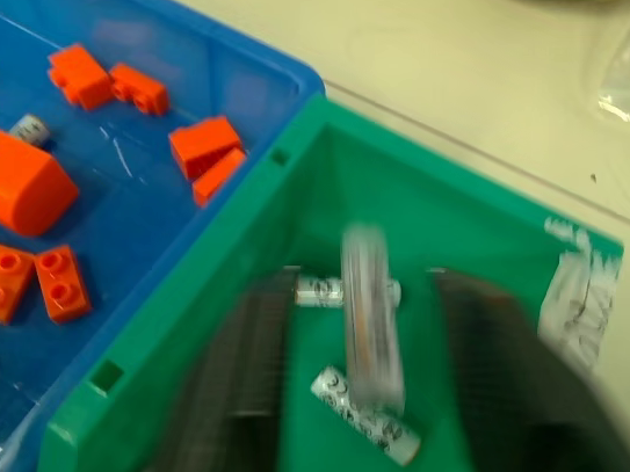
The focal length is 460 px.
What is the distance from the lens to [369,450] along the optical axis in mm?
184

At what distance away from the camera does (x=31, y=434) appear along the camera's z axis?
12.1cm

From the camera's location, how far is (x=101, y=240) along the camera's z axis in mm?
214

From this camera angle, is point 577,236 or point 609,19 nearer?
point 577,236

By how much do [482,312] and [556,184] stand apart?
0.730 feet

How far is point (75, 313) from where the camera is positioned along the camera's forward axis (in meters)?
0.193

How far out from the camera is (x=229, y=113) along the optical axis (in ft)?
0.798

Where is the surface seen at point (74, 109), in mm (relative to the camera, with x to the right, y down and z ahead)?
(-132, -70, 248)

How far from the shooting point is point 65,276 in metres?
0.196

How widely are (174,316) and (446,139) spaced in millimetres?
200

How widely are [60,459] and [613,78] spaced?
36.8 centimetres

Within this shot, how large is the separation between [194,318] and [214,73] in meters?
0.135

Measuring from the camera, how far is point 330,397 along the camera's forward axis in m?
0.186

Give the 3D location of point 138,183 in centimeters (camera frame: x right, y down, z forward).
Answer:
(-9.1, -2.7, 23.2)

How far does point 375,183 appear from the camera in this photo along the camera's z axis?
0.186 m

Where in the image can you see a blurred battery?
(370, 317)

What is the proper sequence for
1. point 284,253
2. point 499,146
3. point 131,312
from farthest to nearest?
point 499,146 → point 284,253 → point 131,312

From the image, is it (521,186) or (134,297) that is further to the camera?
(521,186)
